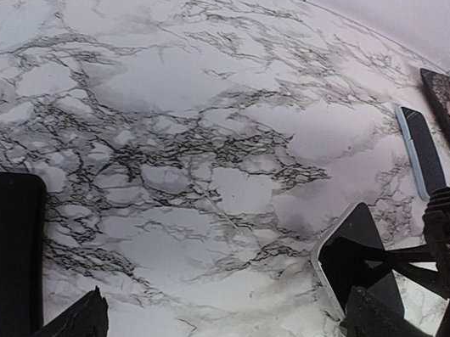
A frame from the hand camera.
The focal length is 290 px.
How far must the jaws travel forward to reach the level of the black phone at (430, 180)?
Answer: around 9.0in
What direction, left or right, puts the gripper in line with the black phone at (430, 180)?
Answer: right
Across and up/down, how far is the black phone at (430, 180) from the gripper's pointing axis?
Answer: right: 11.5in, down: 3.0in
